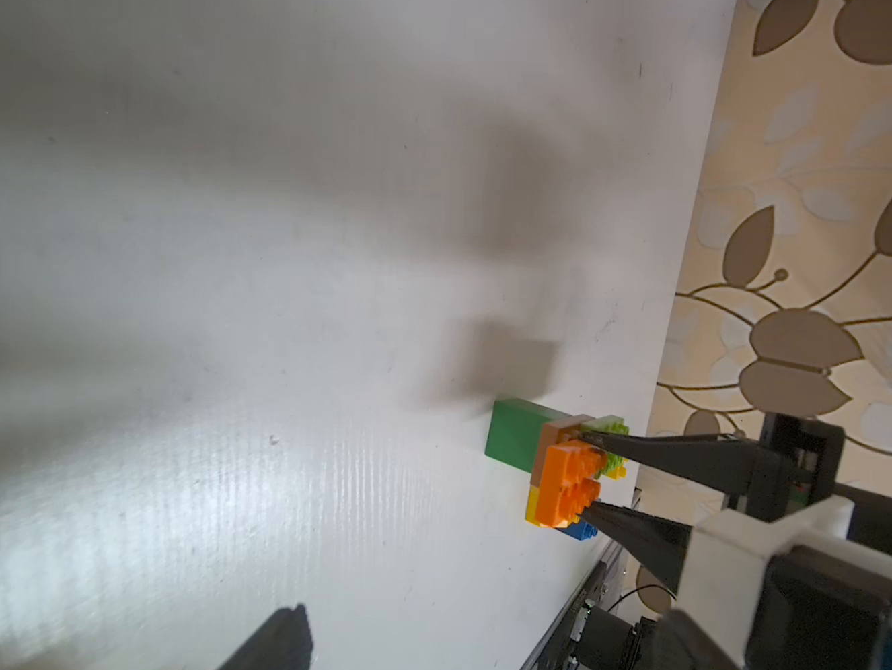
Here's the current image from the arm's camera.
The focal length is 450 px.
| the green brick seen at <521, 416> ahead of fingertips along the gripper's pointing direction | 16.0 cm. |
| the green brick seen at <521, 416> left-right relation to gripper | Right. |
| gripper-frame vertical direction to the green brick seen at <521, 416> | Down. |
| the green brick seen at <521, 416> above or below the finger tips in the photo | Above. |
